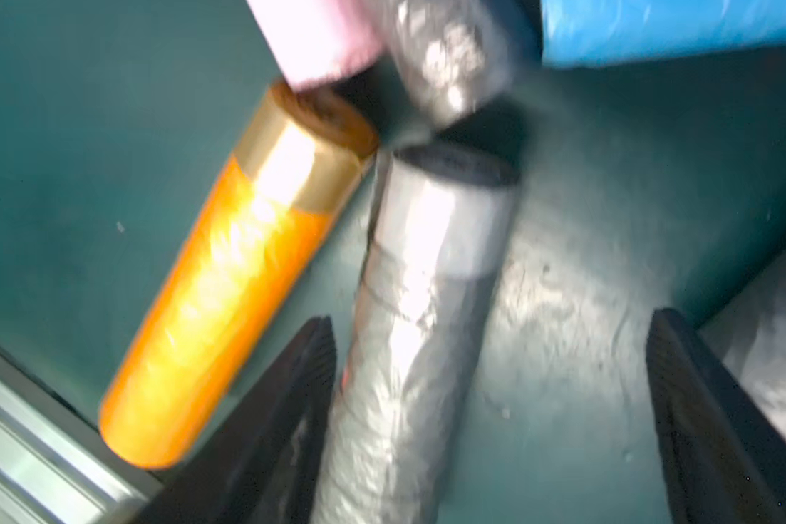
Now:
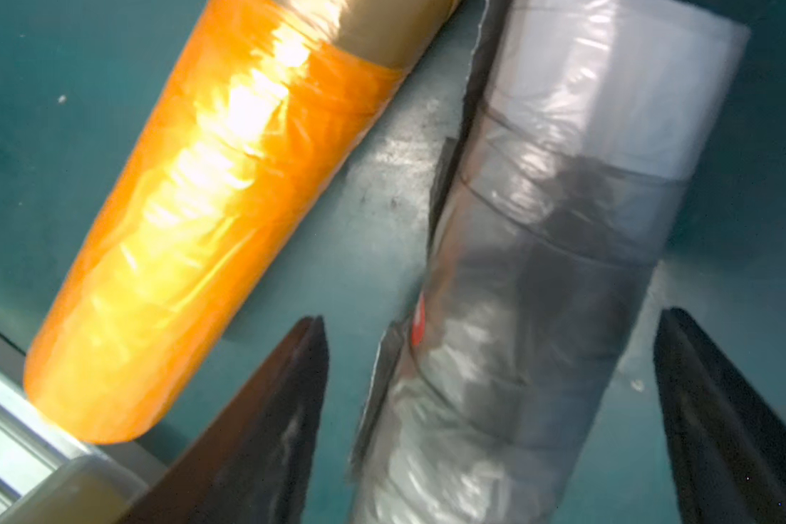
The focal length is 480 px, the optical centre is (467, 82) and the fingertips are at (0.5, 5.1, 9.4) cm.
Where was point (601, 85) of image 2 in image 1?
[431, 230]
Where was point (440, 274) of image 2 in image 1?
[355, 339]
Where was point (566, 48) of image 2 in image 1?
[409, 210]
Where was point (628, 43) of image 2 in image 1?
[440, 207]
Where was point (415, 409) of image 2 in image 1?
[341, 425]
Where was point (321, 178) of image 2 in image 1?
[287, 283]
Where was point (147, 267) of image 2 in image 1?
[181, 344]
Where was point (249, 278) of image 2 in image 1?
[244, 351]
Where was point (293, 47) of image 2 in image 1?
[267, 210]
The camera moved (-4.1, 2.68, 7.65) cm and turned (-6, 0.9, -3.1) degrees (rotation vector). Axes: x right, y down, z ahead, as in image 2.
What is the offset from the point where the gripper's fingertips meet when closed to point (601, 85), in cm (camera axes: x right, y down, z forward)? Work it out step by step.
In image 1: (431, 230)
Lens distortion: small
Corrected for the turn = (431, 230) rotated by (6, -0.9, 3.1) degrees = (418, 174)
Disparity in x = 418 − 601 = -183 px
Pixels from centre = 418 − 467 = -49 px
Depth = (focal length × move right − pixels from centre × move ahead) ÷ disparity = (480 × (-4.1) − (-49) × 7.65) ÷ (-183) = (-1968 − (-374.85)) ÷ (-183) = -1593.15 ÷ (-183) = 8.7 cm
Right of the camera = (x − centre x) × depth ÷ focal length = (601 − 467) × 8.7 ÷ 480 = 2.4 cm
Down from the camera = (y − centre y) × depth ÷ focal length = (85 − 82) × 8.7 ÷ 480 = 0.1 cm
Offset = (right, down, depth) − fingertips = (2.4, 0.1, 8.7) − (0.5, 5.1, 9.4) = (1.9, -5.0, -0.7) cm
Between the fingers? no
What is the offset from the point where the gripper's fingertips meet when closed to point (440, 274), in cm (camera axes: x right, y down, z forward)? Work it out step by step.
In image 1: (355, 339)
Lens distortion: small
Corrected for the turn = (355, 339) rotated by (6, -0.9, 3.1) degrees = (341, 272)
Disparity in x = 341 − 440 = -99 px
Pixels from centre = 341 − 467 = -126 px
Depth = (focal length × move right − pixels from centre × move ahead) ÷ disparity = (480 × (-4.1) − (-126) × 7.65) ÷ (-99) = (-1968 − (-963.9)) ÷ (-99) = -1004.1 ÷ (-99) = 10.1 cm
Right of the camera ≈ -0.6 cm
Down from the camera ≈ 3.8 cm
Offset = (right, down, depth) − fingertips = (-0.6, 3.8, 10.1) − (0.5, 5.1, 9.4) = (-1.1, -1.3, 0.7) cm
Between the fingers? maybe
